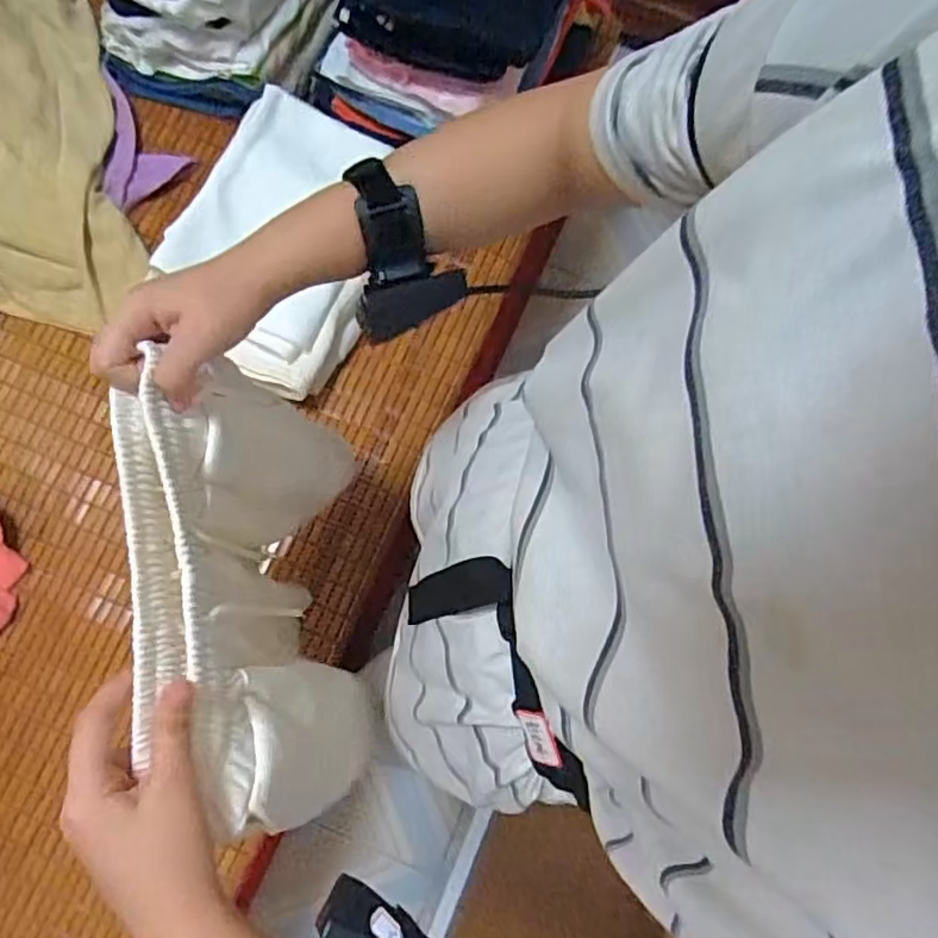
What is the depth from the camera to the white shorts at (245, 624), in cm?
47.8
